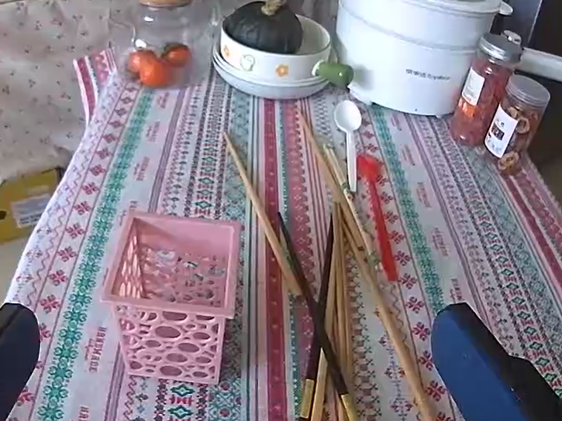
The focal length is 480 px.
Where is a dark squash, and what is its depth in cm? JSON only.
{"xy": [267, 25], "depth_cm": 59.9}
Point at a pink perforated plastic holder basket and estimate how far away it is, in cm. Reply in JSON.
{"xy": [168, 286], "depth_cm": 35.3}
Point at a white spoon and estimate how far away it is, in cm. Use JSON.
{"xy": [345, 115], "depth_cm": 60.4}
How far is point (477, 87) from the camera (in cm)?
55.4
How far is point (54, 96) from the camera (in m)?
0.77
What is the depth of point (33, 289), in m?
0.37
